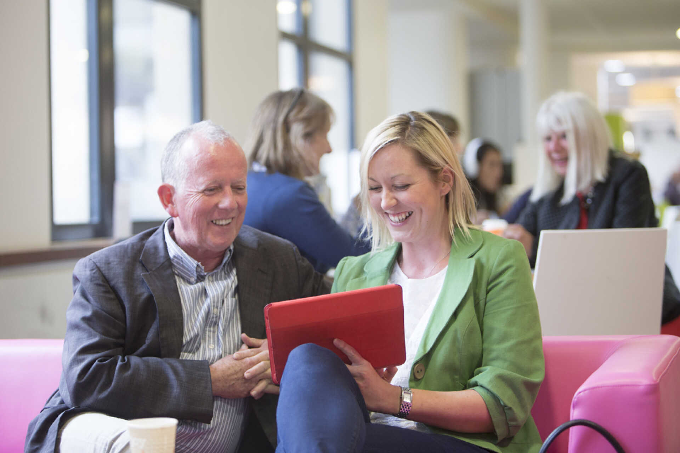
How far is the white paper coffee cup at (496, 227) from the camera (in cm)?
657.0
